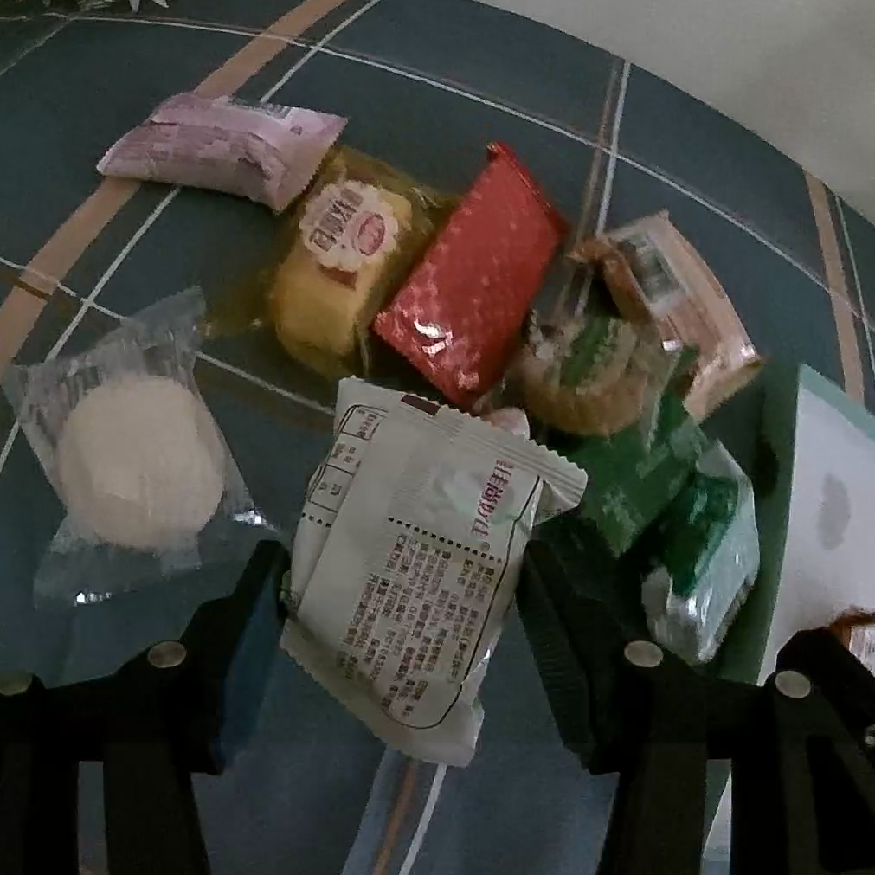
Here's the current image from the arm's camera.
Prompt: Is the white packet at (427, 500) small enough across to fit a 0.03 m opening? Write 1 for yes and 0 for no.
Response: 0

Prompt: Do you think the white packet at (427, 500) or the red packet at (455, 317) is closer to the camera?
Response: the white packet

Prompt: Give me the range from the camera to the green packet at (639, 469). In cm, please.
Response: 18.3 cm

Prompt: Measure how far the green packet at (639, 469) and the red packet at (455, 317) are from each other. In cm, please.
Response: 9.0 cm

